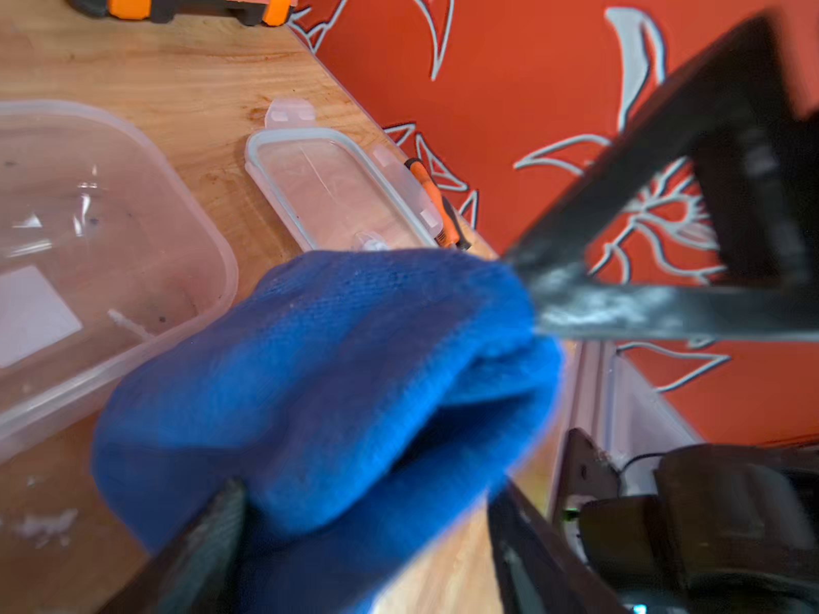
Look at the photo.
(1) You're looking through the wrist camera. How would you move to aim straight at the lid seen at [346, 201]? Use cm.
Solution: 1.4 cm to the left and 1.1 cm up
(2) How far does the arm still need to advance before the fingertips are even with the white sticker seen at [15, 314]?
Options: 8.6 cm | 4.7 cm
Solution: 8.6 cm
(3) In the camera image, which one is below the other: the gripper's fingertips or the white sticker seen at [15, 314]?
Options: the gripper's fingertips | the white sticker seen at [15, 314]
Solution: the gripper's fingertips
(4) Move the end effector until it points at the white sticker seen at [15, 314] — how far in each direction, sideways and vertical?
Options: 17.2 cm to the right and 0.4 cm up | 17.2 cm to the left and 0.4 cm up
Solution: 17.2 cm to the left and 0.4 cm up
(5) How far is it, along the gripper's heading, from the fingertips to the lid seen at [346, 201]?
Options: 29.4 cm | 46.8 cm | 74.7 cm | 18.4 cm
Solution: 29.4 cm
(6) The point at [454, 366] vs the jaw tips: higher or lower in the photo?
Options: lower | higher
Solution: higher
